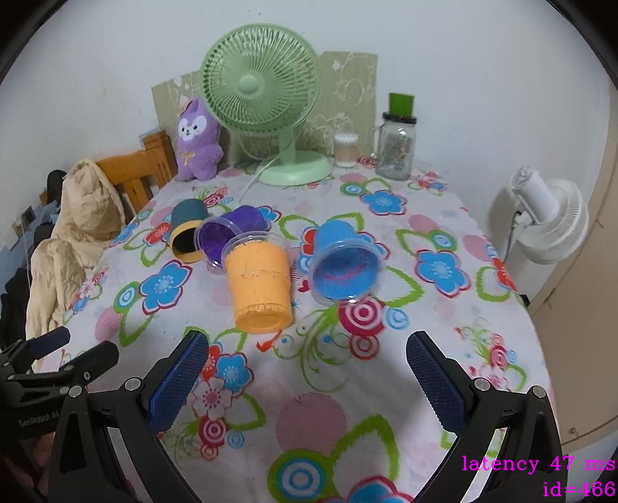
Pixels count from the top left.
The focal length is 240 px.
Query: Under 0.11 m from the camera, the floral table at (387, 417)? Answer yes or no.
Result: No
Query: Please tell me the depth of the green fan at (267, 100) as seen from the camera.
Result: The depth is 0.311 m.
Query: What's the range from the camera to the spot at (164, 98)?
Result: It's 0.449 m away.
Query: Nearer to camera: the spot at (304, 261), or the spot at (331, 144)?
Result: The spot at (304, 261) is nearer the lens.
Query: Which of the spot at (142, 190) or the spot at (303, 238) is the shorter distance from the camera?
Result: The spot at (303, 238), it seems.
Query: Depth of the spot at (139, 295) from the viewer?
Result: I'd estimate 0.272 m.
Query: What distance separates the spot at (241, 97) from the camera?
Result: Estimated at 0.305 m.
